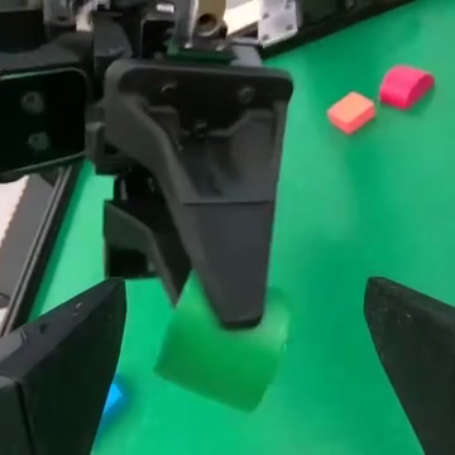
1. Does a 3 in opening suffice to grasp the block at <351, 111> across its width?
yes
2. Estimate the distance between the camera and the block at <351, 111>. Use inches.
14.8 in
